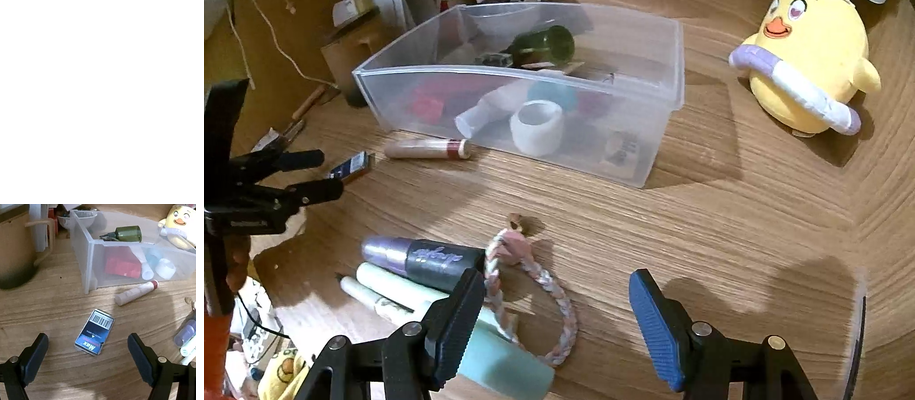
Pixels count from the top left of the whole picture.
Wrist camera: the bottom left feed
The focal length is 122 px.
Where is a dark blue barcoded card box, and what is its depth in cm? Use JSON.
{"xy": [94, 332], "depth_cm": 12.7}
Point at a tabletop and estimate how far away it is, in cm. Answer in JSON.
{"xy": [53, 305], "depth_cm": 15.2}
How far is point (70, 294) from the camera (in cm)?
16.5
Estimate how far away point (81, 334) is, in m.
0.125
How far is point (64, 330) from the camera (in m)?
0.134
